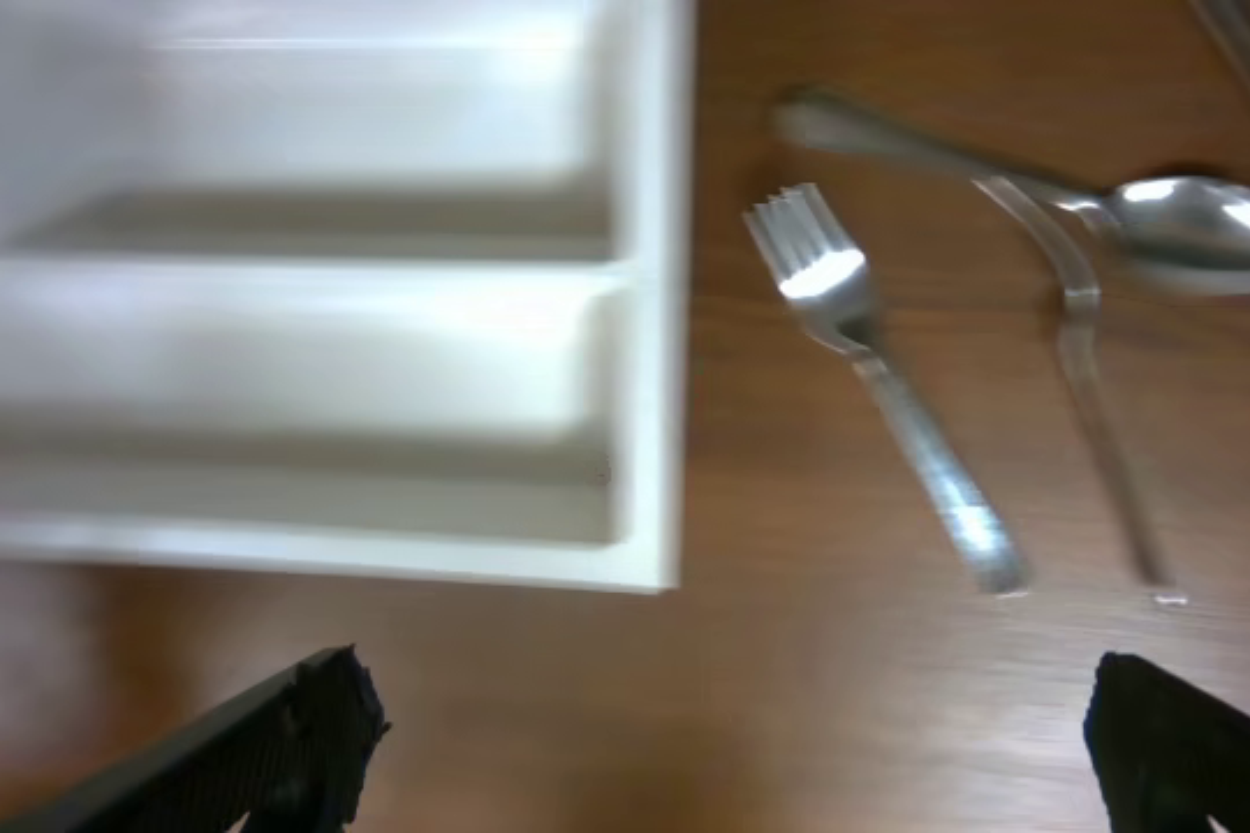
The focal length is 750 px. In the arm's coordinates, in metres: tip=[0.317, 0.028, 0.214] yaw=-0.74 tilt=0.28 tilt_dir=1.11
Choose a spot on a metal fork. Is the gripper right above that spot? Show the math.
Metal fork: pixel (811, 253)
Where the gripper would land: (770, 414)
Error right in the image: about 0.016 m
Error up in the image: about 0.066 m
Image right, in the arm's axes = (cos(yaw), sin(yaw)) = (cos(-0.74), sin(-0.74)) = (0.738, -0.674)
Image up, in the arm's axes = (-sin(yaw), cos(yaw)) = (0.674, 0.738)
Move = error right * image right + error up * image up = 0.016 * (0.738, -0.674) + 0.066 * (0.674, 0.738) = (0.056, 0.038) m
New position = tip + move = (0.317, 0.028) + (0.056, 0.038) = (0.373, 0.066) m
Distance to move = sqrt(0.056^2 + 0.038^2) = 0.068 m
Lined up (within 0.02 m)? 0.068 >= 0.02, so no
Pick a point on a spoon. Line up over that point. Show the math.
Spoon: pixel (1207, 232)
Where the gripper would land: (770, 414)
Error right in the image: about 0.166 m
Error up in the image: about 0.075 m
Image right, in the arm's axes = (cos(yaw), sin(yaw)) = (cos(-0.74), sin(-0.74)) = (0.738, -0.674)
Image up, in the arm's axes = (-sin(yaw), cos(yaw)) = (0.674, 0.738)
Move = error right * image right + error up * image up = 0.166 * (0.738, -0.674) + 0.075 * (0.674, 0.738) = (0.173, -0.057) m
New position = tip + move = (0.317, 0.028) + (0.173, -0.057) = (0.490, -0.029) m
Distance to move = sqrt(0.173^2 + (-0.057)^2) = 0.182 m
Lined up already (within 0.02 m)? 0.182 >= 0.02, so no
